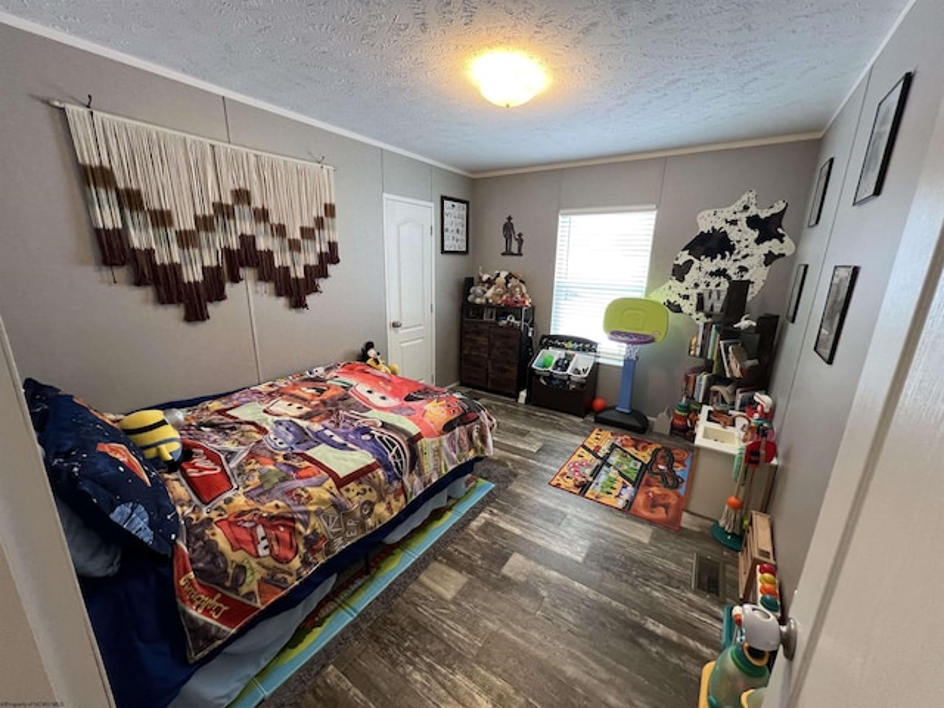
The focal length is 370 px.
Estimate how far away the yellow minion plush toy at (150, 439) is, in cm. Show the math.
Edges: (129, 413), (176, 467)
Actual span: about 31.6 cm
Span in pixels = sqrt((176 - 129)^2 + (467 - 413)^2) = 72 px
Depth = focal length * actual span / span in pixels = 370 * 31.6 / 72 = 162.4 cm
